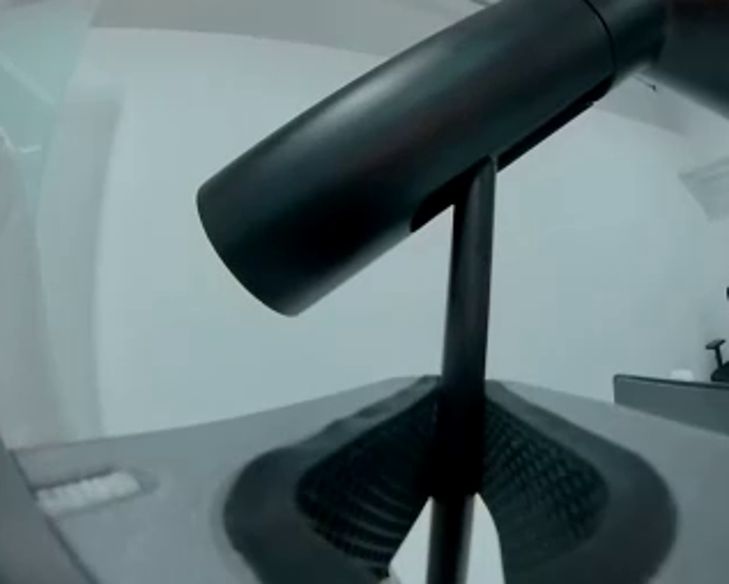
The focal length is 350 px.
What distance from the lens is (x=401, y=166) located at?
0.308ft

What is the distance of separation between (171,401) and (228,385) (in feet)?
0.77

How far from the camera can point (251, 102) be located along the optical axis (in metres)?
1.45

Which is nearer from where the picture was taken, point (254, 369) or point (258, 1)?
point (254, 369)

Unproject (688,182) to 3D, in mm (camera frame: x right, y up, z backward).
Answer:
(2973, 888, -2216)

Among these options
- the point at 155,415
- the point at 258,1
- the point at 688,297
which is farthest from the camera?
the point at 688,297

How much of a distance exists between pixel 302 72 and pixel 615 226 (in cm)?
213.8

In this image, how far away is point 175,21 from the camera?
1550mm

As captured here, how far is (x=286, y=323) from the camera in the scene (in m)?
1.44

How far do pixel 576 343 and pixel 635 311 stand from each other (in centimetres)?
62.3

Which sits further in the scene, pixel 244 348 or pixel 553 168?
pixel 553 168

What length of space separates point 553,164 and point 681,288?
1551mm

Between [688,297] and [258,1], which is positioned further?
[688,297]

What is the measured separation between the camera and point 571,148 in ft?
6.11

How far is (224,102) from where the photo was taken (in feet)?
4.65

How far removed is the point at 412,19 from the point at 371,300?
6.248 feet

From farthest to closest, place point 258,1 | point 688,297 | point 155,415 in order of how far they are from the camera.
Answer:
point 688,297 > point 258,1 > point 155,415

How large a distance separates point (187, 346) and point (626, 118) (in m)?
3.33

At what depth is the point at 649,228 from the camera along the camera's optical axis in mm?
1981

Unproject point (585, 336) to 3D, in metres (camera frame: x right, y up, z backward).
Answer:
(1.217, -0.304, -1.729)

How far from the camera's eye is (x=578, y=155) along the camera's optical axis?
6.135 ft

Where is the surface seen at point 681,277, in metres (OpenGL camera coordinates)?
(2.439, -0.008, -2.027)

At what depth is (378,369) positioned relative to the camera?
1498mm
